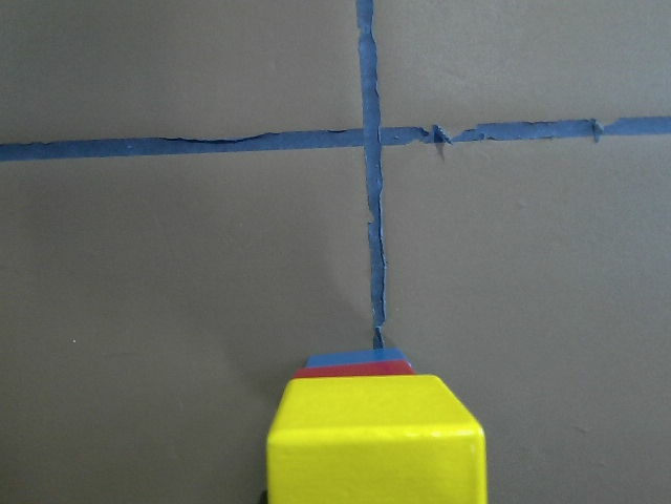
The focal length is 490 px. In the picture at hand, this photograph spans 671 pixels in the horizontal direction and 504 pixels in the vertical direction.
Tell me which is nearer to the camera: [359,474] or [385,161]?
[359,474]

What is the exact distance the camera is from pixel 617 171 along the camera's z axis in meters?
0.275

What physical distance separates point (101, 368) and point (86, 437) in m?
0.039

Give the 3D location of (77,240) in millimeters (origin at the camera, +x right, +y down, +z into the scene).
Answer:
(-144, -8, 271)

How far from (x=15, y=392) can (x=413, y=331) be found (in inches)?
8.75

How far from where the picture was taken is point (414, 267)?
27.2cm

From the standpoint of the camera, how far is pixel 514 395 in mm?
270

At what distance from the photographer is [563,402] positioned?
27.0 cm

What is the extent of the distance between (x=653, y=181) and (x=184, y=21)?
281 millimetres

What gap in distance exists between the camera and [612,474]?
0.269m

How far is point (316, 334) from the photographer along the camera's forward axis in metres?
0.270

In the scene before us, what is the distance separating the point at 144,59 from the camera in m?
0.275

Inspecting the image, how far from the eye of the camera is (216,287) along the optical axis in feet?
0.888

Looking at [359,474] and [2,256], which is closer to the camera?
[359,474]

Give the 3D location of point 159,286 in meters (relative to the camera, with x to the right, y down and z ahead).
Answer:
(-0.098, 0.017, 0.270)

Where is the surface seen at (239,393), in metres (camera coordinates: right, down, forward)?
(-0.053, 0.076, 0.269)

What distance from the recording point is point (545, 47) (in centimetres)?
27.7

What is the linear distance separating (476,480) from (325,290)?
0.153 metres

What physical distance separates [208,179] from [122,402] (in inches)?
5.19

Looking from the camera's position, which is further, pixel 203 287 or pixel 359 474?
pixel 203 287

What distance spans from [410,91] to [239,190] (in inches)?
4.37
